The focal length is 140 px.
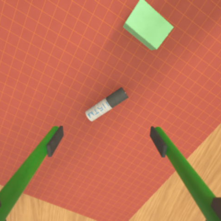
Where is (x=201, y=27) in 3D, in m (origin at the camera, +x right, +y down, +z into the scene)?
(0.117, -0.107, 0.185)

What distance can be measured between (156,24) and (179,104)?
0.12 meters

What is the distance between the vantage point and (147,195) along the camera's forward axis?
0.953 ft

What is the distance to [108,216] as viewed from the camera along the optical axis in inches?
12.21

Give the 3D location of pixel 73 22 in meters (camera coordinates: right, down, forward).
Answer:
(-0.047, -0.112, 0.179)

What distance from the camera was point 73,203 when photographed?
0.965 feet

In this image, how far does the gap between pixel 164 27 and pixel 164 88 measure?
0.267 ft

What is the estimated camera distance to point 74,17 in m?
0.18

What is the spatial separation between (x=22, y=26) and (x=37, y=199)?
1.025 feet

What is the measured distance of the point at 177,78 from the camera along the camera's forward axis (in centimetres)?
20.8

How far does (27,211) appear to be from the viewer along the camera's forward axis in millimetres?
303

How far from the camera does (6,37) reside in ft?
0.60

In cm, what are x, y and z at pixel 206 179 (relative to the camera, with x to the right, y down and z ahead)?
(18.7, 13.3, 28.0)

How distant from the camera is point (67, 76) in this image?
7.98 inches

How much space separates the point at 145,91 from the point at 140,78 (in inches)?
0.89

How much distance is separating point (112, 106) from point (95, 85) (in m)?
0.04

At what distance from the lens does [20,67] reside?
0.20 metres
